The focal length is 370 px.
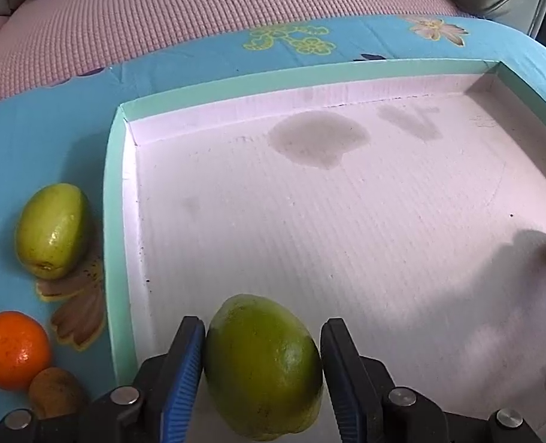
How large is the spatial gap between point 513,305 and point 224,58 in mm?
263

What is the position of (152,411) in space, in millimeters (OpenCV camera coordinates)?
(-26, 42, 70)

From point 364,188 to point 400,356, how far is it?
0.297ft

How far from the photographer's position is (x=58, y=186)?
0.532ft

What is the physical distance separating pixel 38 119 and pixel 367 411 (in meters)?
0.29

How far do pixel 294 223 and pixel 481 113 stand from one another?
180mm

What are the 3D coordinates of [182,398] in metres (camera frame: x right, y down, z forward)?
(-0.022, 0.044, 0.082)

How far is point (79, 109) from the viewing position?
239 millimetres

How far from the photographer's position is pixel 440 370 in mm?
133

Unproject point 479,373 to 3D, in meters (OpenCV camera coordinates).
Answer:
(0.089, 0.065, 0.130)

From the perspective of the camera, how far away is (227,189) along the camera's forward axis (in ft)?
0.62

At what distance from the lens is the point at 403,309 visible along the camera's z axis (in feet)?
0.49

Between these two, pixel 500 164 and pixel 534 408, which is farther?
pixel 500 164

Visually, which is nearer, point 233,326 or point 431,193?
point 233,326

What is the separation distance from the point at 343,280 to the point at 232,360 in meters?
0.07

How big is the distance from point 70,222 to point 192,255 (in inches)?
2.40

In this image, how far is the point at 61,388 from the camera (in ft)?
0.37

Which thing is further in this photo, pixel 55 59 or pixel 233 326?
pixel 55 59

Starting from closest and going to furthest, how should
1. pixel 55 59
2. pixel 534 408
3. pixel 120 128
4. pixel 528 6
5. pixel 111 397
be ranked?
pixel 111 397, pixel 534 408, pixel 120 128, pixel 55 59, pixel 528 6

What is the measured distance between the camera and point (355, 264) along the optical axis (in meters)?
0.16

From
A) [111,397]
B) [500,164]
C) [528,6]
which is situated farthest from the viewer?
[528,6]

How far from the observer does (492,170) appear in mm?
202

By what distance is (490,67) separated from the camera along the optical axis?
24.2cm
